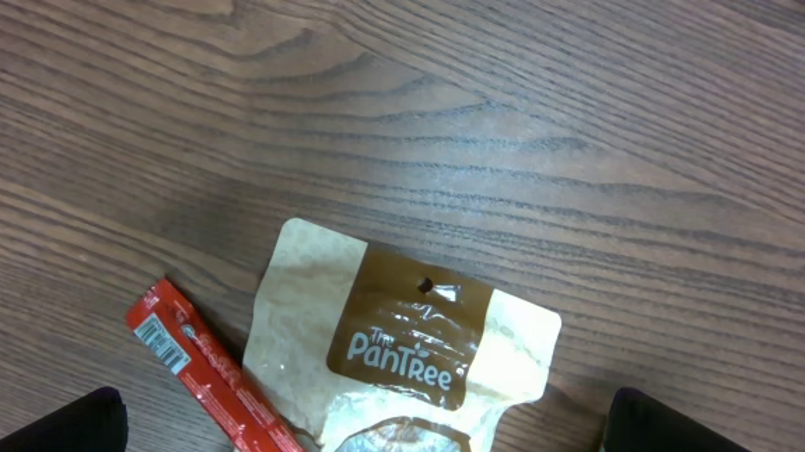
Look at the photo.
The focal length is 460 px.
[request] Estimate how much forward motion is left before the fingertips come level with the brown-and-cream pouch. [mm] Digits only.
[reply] 106
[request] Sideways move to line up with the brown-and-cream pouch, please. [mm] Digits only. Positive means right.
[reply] +18
